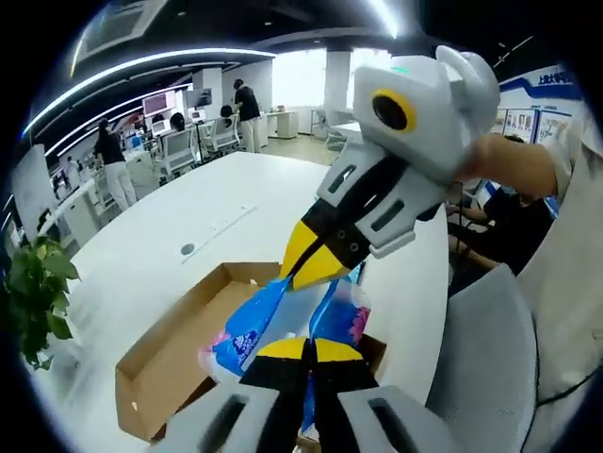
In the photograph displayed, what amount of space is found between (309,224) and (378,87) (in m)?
0.10

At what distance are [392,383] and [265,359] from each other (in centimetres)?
26.8

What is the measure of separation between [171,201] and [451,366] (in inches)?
38.35

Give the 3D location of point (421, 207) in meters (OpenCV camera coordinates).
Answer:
(0.069, -0.024, 0.109)

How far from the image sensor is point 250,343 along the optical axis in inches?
4.36

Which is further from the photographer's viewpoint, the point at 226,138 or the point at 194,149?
the point at 226,138

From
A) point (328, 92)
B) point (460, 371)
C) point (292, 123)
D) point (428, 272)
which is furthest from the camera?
point (292, 123)

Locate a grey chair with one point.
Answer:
(490, 360)

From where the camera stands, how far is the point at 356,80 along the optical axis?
8.5cm

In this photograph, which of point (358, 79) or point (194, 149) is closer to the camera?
point (358, 79)

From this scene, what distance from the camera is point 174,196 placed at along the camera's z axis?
654 mm

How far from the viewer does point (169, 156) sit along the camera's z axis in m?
1.82

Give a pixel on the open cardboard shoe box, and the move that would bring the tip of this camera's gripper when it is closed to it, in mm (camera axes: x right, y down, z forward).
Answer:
(174, 354), offset (-207, 117, 94)

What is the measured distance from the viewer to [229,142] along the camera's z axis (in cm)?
258.4

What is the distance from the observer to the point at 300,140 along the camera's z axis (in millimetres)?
4028

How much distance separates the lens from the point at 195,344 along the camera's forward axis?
9.11 inches

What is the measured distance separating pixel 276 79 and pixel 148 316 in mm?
5214

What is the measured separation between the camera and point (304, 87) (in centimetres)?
341.9

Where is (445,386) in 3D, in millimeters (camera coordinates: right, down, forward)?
(245, 257, 230)
